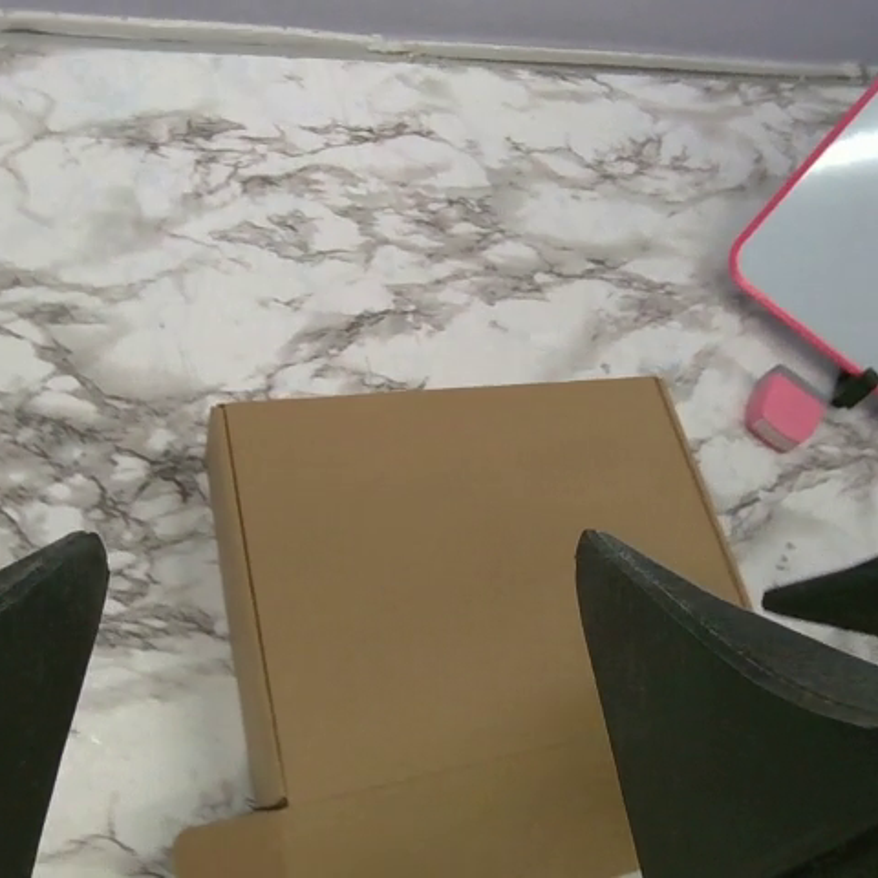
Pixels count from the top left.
Q: Moving the pink eraser at column 787, row 406 which way, left or right, would make it less off-centre in the picture?
A: left
Q: Were the photo reflected across its vertical midline, where would the pink eraser at column 787, row 406 end up, right or left?
A: left
